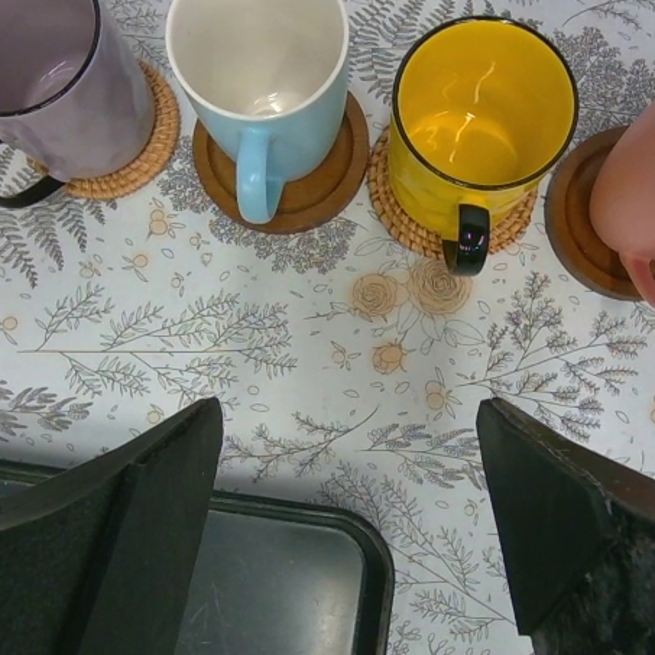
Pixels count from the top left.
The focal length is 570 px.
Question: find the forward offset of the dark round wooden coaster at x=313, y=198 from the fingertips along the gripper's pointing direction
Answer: 20.8 cm more.

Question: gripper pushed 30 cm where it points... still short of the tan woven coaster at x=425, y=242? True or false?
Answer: False

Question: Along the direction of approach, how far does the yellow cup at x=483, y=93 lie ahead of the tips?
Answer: Looks like 23.1 cm.

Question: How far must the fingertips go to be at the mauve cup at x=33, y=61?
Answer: Around 31.0 cm, I'd say.

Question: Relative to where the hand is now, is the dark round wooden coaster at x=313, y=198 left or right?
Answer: Confirmed: left.

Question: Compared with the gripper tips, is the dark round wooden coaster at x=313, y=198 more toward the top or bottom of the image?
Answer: The dark round wooden coaster at x=313, y=198 is closer to the top edge than the gripper tips.

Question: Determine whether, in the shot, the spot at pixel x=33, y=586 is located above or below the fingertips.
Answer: The spot at pixel x=33, y=586 appears below the fingertips in the shot.

